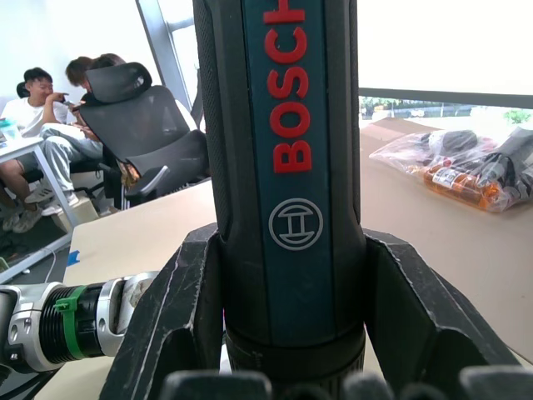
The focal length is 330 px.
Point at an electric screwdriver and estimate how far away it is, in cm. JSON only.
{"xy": [278, 58], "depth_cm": 6.2}
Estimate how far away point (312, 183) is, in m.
0.07
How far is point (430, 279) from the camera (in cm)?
6.4
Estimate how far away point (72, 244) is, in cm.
57.5
